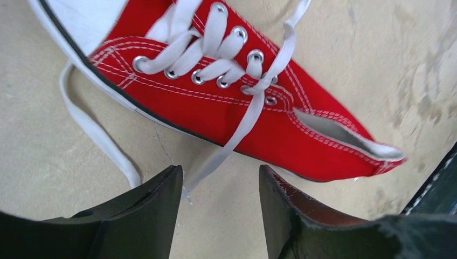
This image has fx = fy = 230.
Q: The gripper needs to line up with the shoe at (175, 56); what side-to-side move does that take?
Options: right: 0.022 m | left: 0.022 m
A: left: 0.022 m
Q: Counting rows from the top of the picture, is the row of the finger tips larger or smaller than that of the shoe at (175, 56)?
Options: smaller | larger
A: larger
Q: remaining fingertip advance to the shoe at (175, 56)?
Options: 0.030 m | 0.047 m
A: 0.030 m
